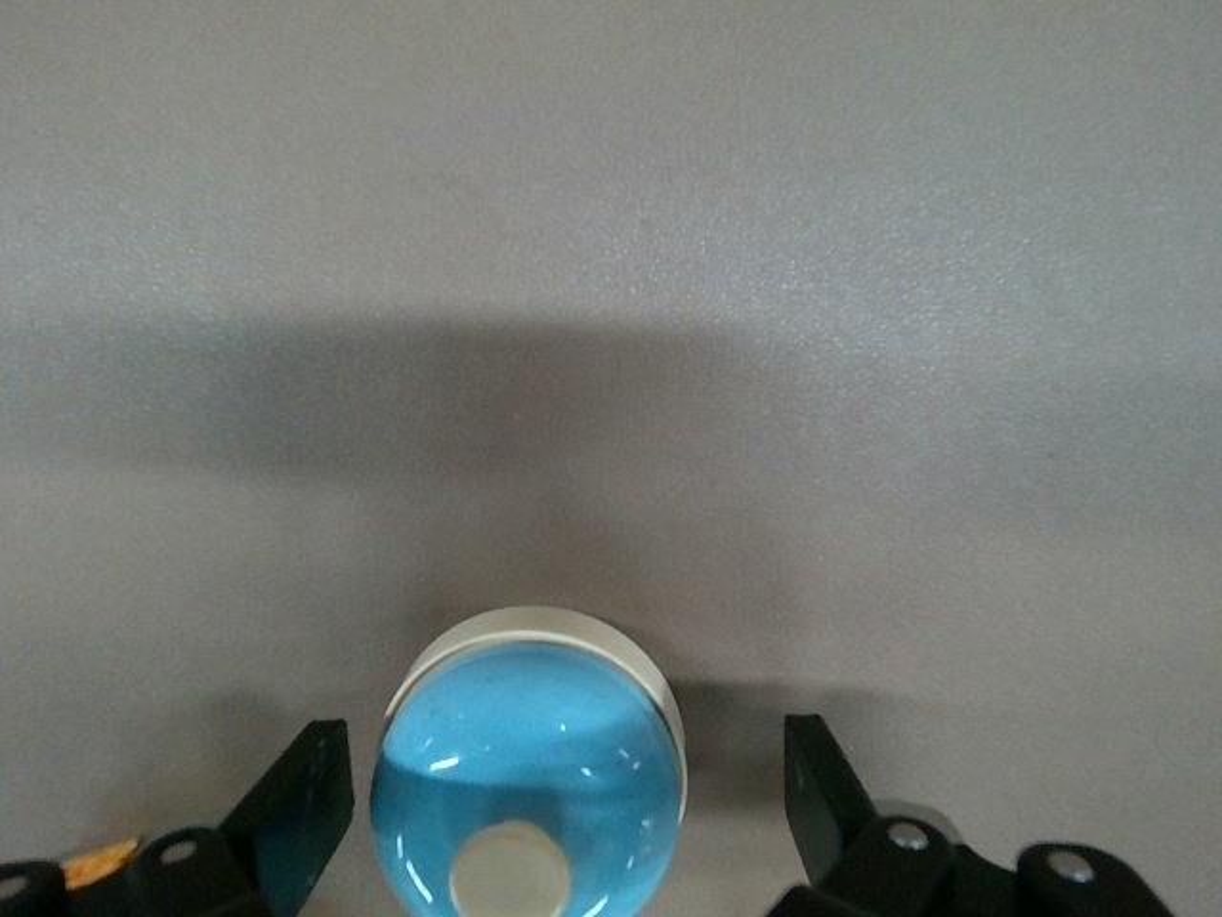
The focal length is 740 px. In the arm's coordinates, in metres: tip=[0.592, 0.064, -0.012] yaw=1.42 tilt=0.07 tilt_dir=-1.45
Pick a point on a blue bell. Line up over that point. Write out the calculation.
Blue bell: at (531, 774)
Spot straight below the gripper: (566, 730)
Gap right in the image ≈ -0.001 m
Gap up in the image ≈ 0.013 m (measured in the arm's xy plane; from this camera angle, the point appears below the landing spot)
Image right, in the arm's axes = (cos(yaw), sin(yaw)) = (cos(1.42), sin(1.42)) = (0.150, 0.989)
Image up, in the arm's axes = (-sin(yaw), cos(yaw)) = (-0.989, 0.150)
Move = gap right * image right + gap up * image up = -0.001 * (0.150, 0.989) + 0.013 * (-0.989, 0.150) = (-0.013, 0.001) m
New position = tip + move = (0.592, 0.064) + (-0.013, 0.001) = (0.579, 0.065) m
Distance to move = sqrt((-0.013)^2 + 0.001^2) = 0.013 m
Already lined up (within 0.02 m)? 0.013 < 0.02, so yes
